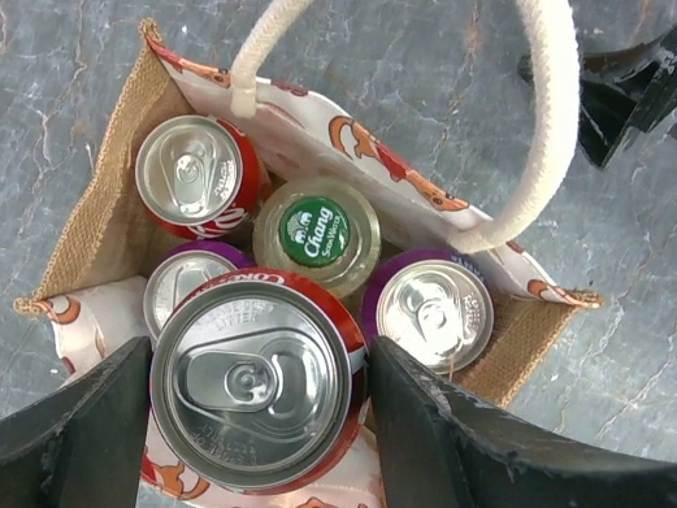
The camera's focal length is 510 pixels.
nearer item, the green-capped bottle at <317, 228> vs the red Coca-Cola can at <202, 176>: The green-capped bottle
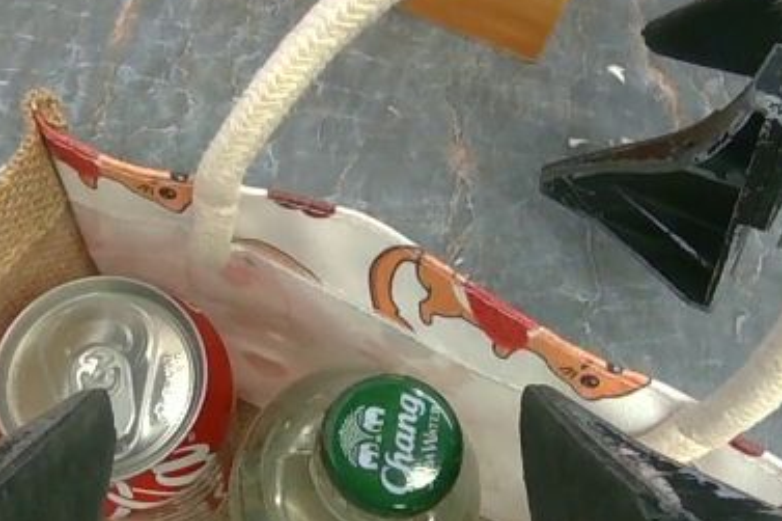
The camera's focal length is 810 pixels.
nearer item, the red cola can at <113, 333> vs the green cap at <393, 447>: The green cap
